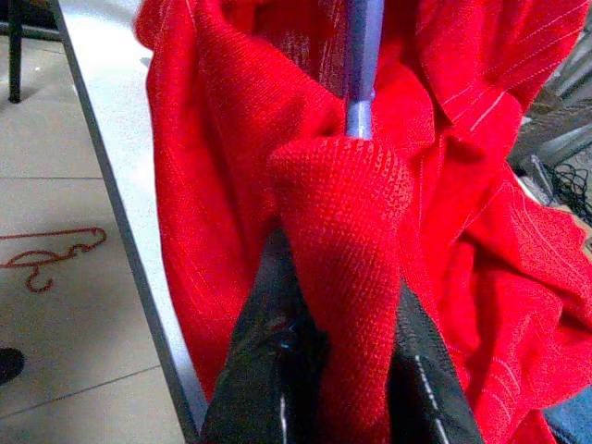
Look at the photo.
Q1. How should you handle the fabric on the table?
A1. Pinch a fold of it firmly but gently, and lift slowly so it doesn't snag or stretch.

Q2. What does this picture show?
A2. It shows my gripper at a piece of red cloth with pale stitching, bunched up on a white surface with a dark edge.

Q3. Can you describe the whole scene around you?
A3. A crumpled red fabric item fills most of my view, lying on a white surface with a dark edge, and a purplish-blue rod shows above its nearest fold. To the left, a red hanger lies on a pale tiled floor. Some dark tangled cables are visible at the right.

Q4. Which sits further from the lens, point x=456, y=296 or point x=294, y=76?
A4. point x=456, y=296

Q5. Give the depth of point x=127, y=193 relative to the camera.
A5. 0.235 meters

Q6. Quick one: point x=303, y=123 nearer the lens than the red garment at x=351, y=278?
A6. no

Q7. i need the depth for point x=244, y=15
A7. 0.118 meters

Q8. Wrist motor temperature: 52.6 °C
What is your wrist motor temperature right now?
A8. 52.6 °C

